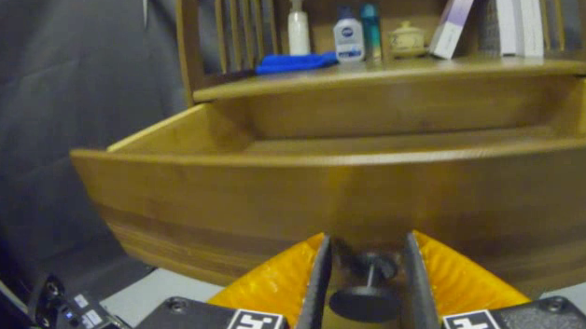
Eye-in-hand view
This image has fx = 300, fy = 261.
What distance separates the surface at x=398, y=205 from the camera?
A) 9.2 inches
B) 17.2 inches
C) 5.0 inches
C
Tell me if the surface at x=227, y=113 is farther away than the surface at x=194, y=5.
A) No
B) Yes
B
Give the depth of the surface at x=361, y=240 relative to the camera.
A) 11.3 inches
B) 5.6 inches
B
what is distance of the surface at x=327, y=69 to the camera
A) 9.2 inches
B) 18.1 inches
B
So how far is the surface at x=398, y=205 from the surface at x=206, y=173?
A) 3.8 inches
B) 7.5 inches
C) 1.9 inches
A
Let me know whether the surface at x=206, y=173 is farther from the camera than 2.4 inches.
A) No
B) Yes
B
